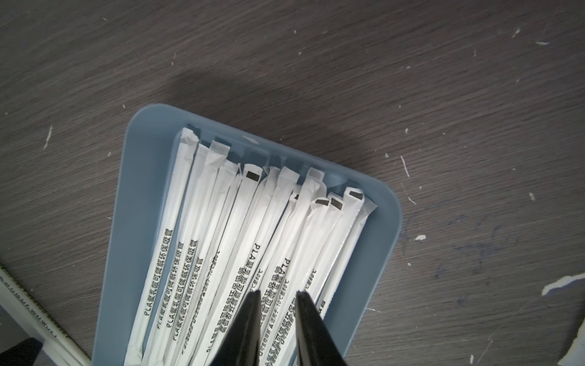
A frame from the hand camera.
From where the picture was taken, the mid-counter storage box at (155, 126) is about 14 centimetres away.
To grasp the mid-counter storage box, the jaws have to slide left.
